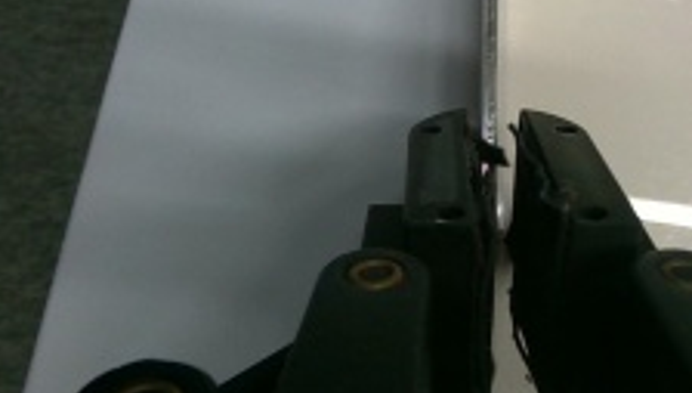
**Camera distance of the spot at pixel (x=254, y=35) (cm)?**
Roughly 11.8 centimetres.

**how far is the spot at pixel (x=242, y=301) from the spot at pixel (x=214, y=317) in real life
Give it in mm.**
Just about 4 millimetres.

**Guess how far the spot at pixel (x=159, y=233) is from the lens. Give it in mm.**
Maybe 106 millimetres.

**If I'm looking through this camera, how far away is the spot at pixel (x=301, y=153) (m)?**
About 0.112 metres from the camera.

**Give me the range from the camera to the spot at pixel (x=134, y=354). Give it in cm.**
About 10.0 centimetres from the camera.

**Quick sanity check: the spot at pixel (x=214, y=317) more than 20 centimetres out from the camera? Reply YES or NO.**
NO

